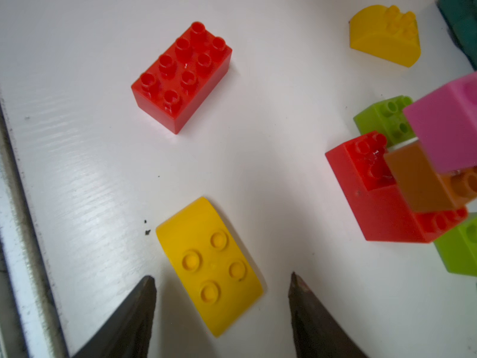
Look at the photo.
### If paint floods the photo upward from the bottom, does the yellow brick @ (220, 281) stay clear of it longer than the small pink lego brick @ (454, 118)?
no

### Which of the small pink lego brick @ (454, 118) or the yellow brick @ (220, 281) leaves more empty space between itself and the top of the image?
the yellow brick

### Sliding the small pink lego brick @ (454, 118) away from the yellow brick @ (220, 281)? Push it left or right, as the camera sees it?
right

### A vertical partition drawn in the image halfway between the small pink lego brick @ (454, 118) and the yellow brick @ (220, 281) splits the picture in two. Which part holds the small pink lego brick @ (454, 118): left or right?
right

